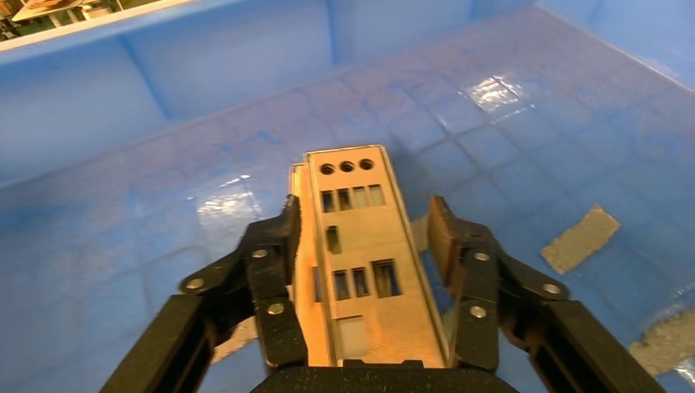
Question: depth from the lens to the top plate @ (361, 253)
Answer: 15.6 centimetres

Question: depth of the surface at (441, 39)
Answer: 28.2 centimetres

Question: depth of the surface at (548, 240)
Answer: 17.9 centimetres

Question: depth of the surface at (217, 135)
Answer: 23.2 centimetres

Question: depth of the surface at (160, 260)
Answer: 18.3 centimetres

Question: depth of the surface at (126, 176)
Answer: 21.6 centimetres

